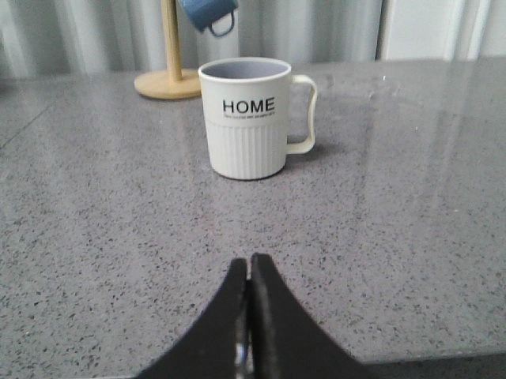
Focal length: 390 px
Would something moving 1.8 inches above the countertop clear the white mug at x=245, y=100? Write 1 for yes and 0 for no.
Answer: 0
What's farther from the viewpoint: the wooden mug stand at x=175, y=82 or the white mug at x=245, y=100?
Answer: The wooden mug stand
